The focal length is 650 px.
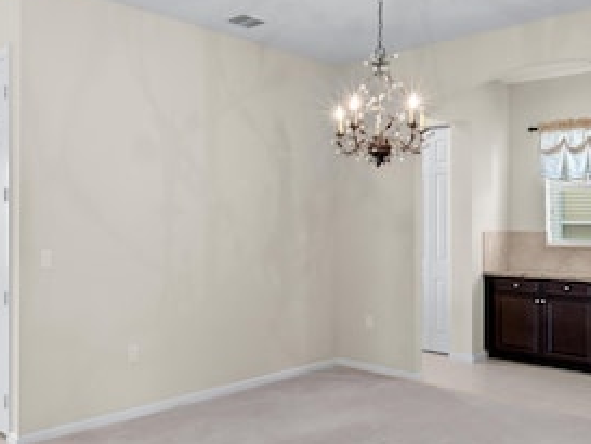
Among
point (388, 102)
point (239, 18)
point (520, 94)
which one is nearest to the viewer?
point (239, 18)

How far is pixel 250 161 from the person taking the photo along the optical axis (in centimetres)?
543

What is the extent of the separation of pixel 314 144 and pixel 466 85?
1.39m

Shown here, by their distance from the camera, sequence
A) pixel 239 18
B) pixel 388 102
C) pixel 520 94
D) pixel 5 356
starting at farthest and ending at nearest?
pixel 520 94, pixel 388 102, pixel 239 18, pixel 5 356

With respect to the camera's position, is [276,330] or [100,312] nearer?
[100,312]

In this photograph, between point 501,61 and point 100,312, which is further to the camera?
point 501,61

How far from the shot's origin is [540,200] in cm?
710

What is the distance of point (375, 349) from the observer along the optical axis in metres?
6.07

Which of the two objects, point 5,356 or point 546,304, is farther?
point 546,304

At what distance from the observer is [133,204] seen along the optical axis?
4480mm

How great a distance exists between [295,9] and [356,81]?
5.46 ft

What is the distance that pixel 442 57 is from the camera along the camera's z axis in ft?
18.5

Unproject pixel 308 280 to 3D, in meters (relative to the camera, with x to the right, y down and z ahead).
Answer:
(0.09, 0.54, 5.99)

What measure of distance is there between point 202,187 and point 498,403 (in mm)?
2804

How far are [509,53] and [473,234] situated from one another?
206cm

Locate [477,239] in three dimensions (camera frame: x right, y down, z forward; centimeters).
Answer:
(178, 18, 677)

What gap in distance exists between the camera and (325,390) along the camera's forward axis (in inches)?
210

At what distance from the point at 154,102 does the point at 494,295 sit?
4.07 meters

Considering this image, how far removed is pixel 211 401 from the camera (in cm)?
493

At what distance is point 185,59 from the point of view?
16.0 feet

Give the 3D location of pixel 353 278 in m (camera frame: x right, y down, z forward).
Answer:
(0.52, 0.53, 6.22)

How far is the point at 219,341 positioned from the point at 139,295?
90 cm

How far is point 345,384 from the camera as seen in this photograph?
18.2ft
